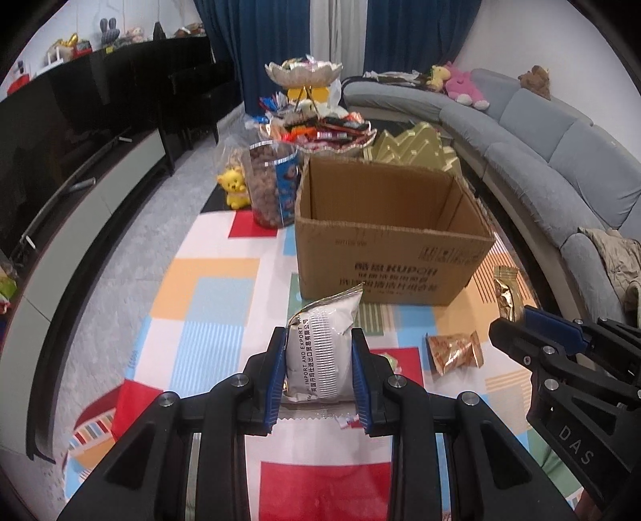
Input: Find the distance between the spot at pixel (164, 95) and the camera. Answer in centimetres. Just the number.
Output: 104.2
Input: I need the actual distance from the spot at pixel (170, 95) to the spot at pixel (164, 95), not the on-screen one. Answer in centimetres. Just the number.
Output: 4.4
Input: What depth does the camera see the spot at pixel (170, 95) at in centimetres? Just the number.
Output: 105.7
Input: distance camera the spot at pixel (506, 241)
Answer in centimetres. Just the number.
Output: 101.9
